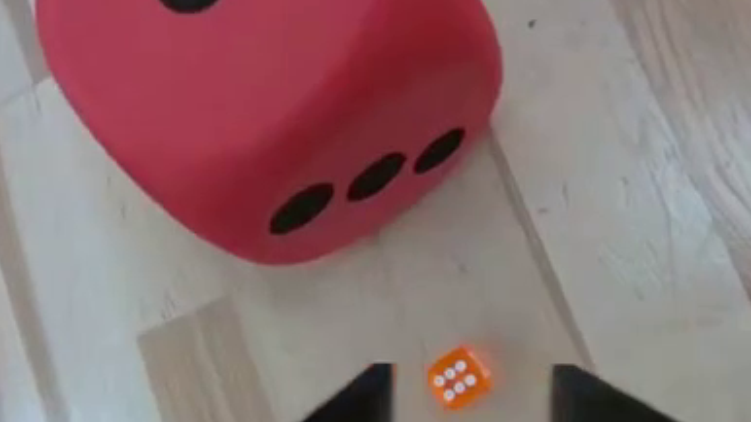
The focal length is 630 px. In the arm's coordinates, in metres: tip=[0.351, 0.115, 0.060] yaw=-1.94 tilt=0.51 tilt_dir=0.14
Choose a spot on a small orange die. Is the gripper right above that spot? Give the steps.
Small orange die: at (458, 374)
Where the gripper would land: (516, 366)
Gap right in the picture: about -0.015 m
Gap up in the picture: about -0.002 m
Picture right, in the arm's axes = (cos(yaw), sin(yaw)) = (cos(-1.94), sin(-1.94)) = (-0.361, -0.933)
Picture up, in the arm's axes = (-sin(yaw), cos(yaw)) = (0.933, -0.361)
Move = gap right * picture right + gap up * picture up = -0.015 * (-0.361, -0.933) + (-0.002) * (0.933, -0.361) = (0.004, 0.015) m
Goal = tip + move = (0.351, 0.115) + (0.004, 0.015) = (0.355, 0.130) m
Distance to move = sqrt(0.004^2 + 0.015^2) = 0.016 m
Lined up (within 0.02 m)? 0.016 < 0.02, so yes
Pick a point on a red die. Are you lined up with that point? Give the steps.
Red die: at (271, 55)
Where the gripper would land: (516, 366)
Gap right in the picture: about -0.035 m
Gap up in the picture: about 0.059 m
Picture right, in the arm's axes = (cos(yaw), sin(yaw)) = (cos(-1.94), sin(-1.94)) = (-0.361, -0.933)
Picture up, in the arm's axes = (-sin(yaw), cos(yaw)) = (0.933, -0.361)
Move = gap right * picture right + gap up * picture up = -0.035 * (-0.361, -0.933) + 0.059 * (0.933, -0.361) = (0.068, 0.011) m
Goal = tip + move = (0.351, 0.115) + (0.068, 0.011) = (0.419, 0.126) m
Distance to move = sqrt(0.068^2 + 0.011^2) = 0.069 m
Lined up (within 0.02 m)? 0.069 >= 0.02, so no
